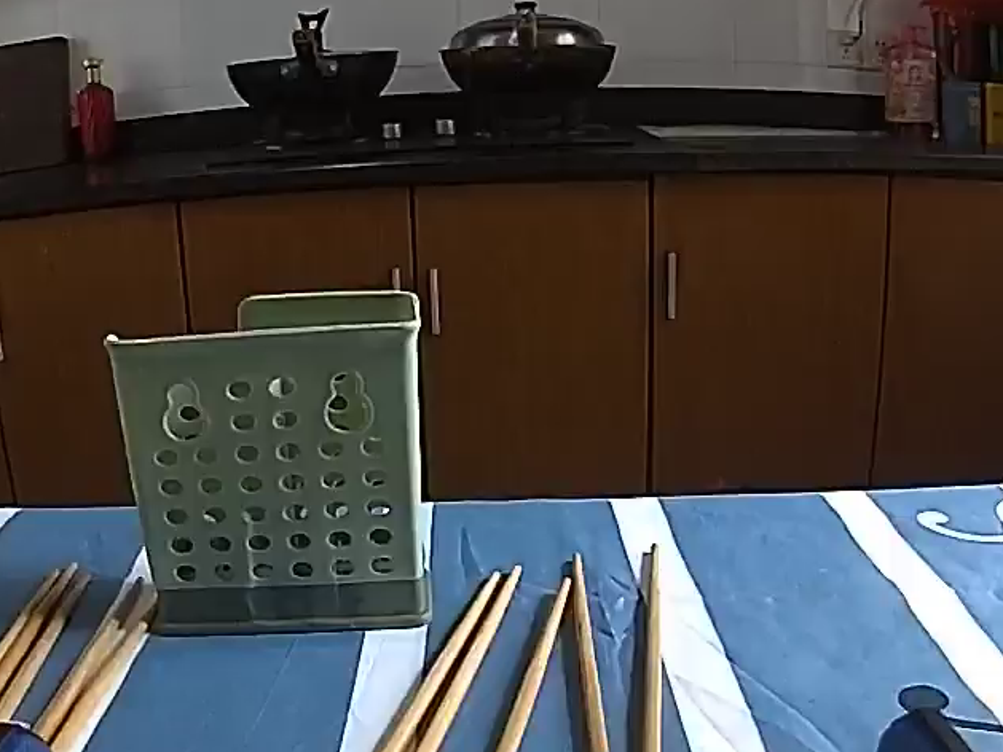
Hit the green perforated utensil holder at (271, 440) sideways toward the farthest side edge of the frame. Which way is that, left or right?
Right
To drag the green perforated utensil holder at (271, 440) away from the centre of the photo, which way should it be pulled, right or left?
Left
